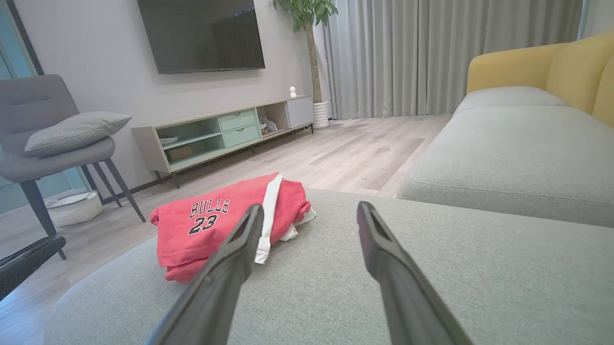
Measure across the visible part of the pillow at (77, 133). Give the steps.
Physical size ≈ 16.8 cm
Edges: (71, 116), (83, 147)
Apparent size = sqrt((83 - 71)^2 + (147 - 116)^2) = 33 px
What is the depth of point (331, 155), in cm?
208.6
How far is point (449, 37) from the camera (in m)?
2.796
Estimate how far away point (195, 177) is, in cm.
212.4
